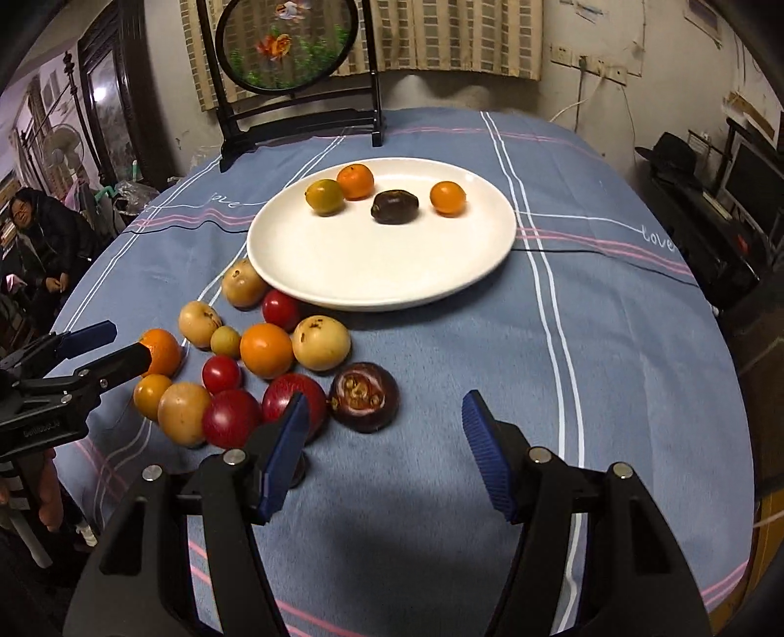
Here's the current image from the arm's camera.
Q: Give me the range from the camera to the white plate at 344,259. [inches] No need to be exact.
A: It's 11 in away.
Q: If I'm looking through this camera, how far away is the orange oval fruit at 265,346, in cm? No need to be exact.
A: It's roughly 19 cm from the lens.
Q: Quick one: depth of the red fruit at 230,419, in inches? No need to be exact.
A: That's 6 in.
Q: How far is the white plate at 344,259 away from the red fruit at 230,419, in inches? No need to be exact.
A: 7 in
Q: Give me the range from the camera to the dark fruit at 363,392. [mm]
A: I'd say 168 mm.
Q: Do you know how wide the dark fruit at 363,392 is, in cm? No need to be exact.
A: My estimate is 4 cm.
